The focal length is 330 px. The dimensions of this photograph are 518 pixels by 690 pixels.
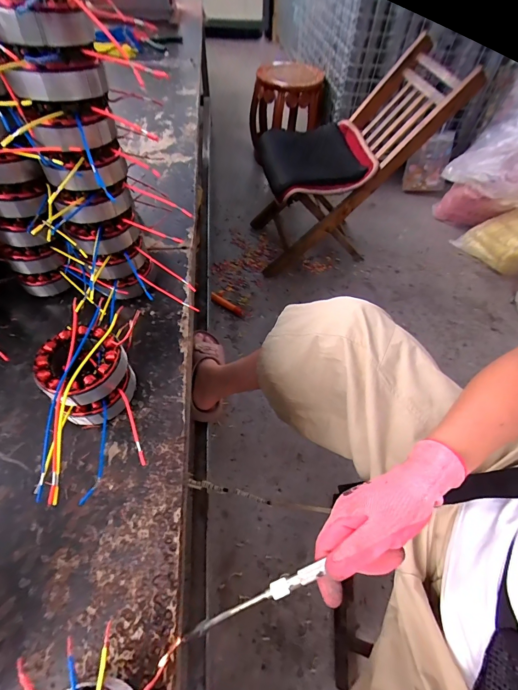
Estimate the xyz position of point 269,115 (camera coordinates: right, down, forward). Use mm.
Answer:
(50, -1069, 1527)

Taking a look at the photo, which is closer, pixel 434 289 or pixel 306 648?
pixel 306 648

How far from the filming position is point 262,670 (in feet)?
2.192

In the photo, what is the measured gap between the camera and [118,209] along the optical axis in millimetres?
397

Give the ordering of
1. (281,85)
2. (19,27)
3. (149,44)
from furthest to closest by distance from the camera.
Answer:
(281,85) → (149,44) → (19,27)

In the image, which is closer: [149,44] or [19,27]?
[19,27]

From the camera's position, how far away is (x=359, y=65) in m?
1.189

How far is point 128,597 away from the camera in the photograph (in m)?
0.291

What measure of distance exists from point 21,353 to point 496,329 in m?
1.344

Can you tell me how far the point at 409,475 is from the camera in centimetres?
28.9

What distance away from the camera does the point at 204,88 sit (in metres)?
1.751

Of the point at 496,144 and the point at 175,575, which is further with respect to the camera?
the point at 496,144

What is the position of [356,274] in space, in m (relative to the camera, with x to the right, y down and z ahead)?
(0.375, -0.274, 1.264)

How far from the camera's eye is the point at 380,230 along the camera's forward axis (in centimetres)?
135.9

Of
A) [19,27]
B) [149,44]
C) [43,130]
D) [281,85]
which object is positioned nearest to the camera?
[19,27]

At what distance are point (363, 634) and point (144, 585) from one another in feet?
2.035

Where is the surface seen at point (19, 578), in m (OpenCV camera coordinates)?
(-0.218, 0.213, 0.298)

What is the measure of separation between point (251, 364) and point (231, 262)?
0.724 m

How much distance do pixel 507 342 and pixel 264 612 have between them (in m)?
1.083

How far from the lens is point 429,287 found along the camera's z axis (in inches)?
48.58

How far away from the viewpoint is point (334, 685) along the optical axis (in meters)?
0.658

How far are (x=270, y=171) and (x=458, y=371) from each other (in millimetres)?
903

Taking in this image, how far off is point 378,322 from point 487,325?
0.898 m
